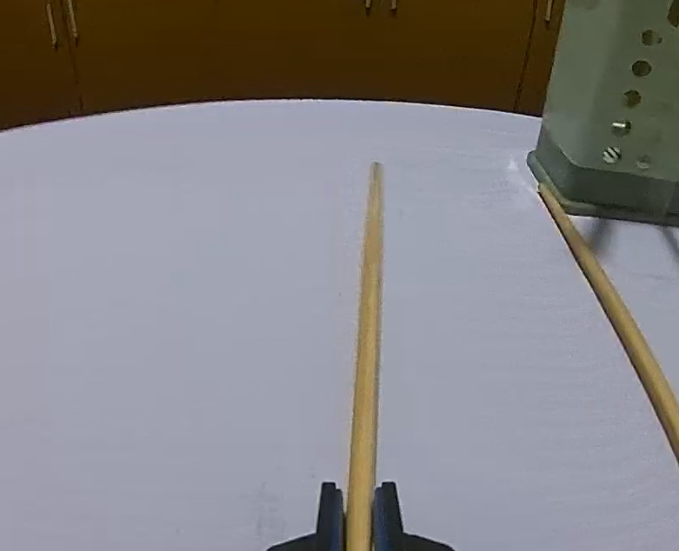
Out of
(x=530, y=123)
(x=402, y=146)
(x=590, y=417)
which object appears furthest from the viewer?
(x=530, y=123)

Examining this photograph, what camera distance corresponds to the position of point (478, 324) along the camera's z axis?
0.577 feet

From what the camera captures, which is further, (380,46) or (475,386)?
(380,46)

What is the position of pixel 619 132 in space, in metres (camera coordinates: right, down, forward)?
(0.121, -0.068, 0.208)

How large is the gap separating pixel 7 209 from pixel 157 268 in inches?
4.47

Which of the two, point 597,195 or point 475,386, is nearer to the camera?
point 475,386

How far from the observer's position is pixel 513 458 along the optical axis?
0.448ft

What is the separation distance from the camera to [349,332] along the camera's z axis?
172 millimetres

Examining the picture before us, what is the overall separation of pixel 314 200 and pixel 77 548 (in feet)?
0.541

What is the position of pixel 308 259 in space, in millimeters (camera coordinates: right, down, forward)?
(-12, -6, 199)

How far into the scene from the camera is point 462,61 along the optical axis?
1261 mm

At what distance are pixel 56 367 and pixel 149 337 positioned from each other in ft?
0.112

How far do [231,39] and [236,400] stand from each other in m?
1.241

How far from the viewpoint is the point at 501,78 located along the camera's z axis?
4.236 ft

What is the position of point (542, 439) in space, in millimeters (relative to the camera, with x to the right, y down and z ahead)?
(59, 46, 141)

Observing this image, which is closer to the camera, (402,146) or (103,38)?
(402,146)

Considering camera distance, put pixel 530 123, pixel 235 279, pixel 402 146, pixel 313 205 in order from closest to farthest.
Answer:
pixel 235 279 < pixel 313 205 < pixel 402 146 < pixel 530 123

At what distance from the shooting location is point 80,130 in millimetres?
296

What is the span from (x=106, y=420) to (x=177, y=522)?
0.137 feet

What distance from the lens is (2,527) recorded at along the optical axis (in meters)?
0.115

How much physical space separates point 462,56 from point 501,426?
129.4 centimetres

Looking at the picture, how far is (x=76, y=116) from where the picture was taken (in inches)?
50.32

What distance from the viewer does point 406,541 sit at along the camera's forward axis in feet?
0.291
